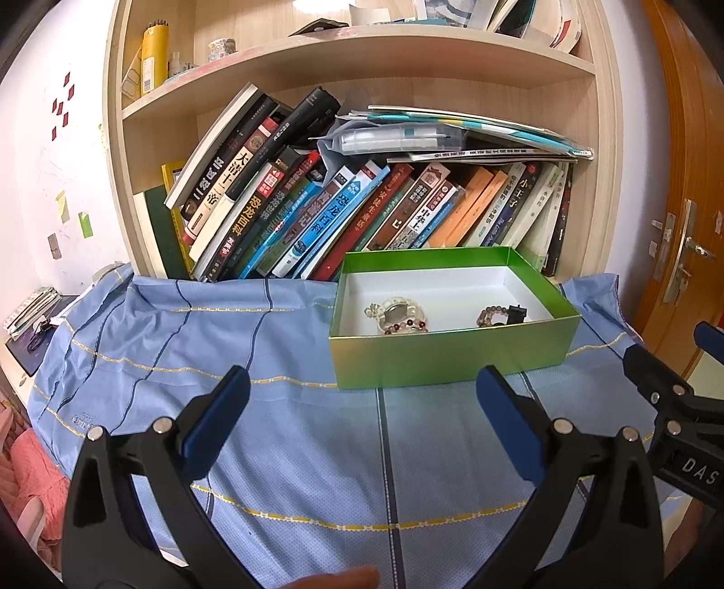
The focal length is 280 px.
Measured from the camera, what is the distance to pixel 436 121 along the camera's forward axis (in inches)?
11.13

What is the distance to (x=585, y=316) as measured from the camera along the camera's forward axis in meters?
0.346

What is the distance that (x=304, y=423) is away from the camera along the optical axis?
0.246 meters

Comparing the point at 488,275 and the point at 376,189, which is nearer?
the point at 376,189

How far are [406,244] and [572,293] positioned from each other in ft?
1.004

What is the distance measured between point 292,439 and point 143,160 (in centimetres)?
52.0

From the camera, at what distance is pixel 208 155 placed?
0.356 metres

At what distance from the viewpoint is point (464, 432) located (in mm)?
225

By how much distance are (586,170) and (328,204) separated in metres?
0.433

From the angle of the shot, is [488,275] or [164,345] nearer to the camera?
[164,345]

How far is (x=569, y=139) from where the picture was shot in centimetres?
26.6

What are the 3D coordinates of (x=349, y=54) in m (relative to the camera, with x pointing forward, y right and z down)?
(0.296, -0.019, -0.336)

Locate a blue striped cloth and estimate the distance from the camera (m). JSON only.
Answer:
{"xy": [272, 363], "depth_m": 0.323}

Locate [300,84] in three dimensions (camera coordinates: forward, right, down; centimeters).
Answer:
(44.2, -12.5, -40.8)

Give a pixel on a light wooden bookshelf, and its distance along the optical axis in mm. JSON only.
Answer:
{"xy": [362, 56], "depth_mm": 313}

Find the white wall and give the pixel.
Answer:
(59, 181)

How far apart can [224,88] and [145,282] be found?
14.76 inches

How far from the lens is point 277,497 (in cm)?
17.4

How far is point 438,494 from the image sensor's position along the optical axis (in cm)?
17.5
